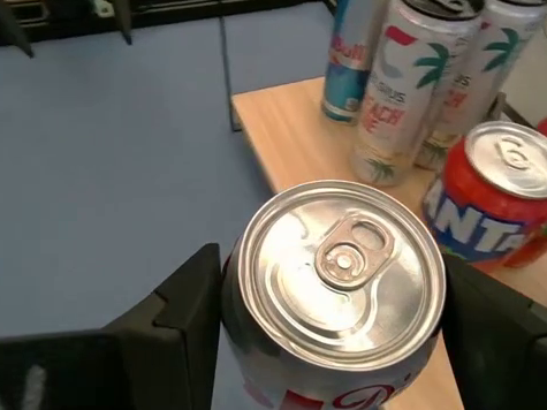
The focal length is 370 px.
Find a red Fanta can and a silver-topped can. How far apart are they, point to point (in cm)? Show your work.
Red Fanta can: pixel (494, 195), depth ≈ 18.9 cm
Silver-topped can: pixel (430, 28), depth ≈ 21.3 cm
Difference in the image plane ≈ 10.0 cm
Depth difference = 21.3 − 18.9 = 2.4 cm
Total distance = √(difference in the image plane² + depth difference²) = √(10.0² + 2.4²) = 10.3 cm
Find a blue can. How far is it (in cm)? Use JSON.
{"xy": [348, 55], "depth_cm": 31.6}
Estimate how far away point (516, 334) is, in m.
0.070
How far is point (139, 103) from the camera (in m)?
0.438
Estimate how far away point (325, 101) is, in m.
0.371
